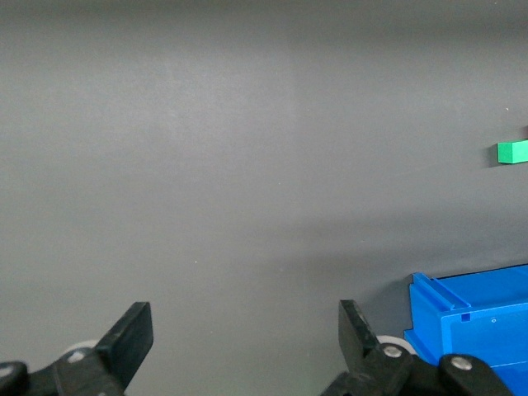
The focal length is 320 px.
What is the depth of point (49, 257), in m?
0.592
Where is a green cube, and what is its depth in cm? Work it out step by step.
Location: (513, 150)
Endpoints: (511, 141), (514, 163)
Size in pixels = √((514 − 511)² + (163 − 141)²) = 22 px
Physical size ≈ 3.8 cm
Distance from the camera = focal length × physical size / size in pixels = 320 × 3.8 / 22 = 55.3 cm
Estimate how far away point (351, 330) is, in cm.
12.5
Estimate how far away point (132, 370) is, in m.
0.127
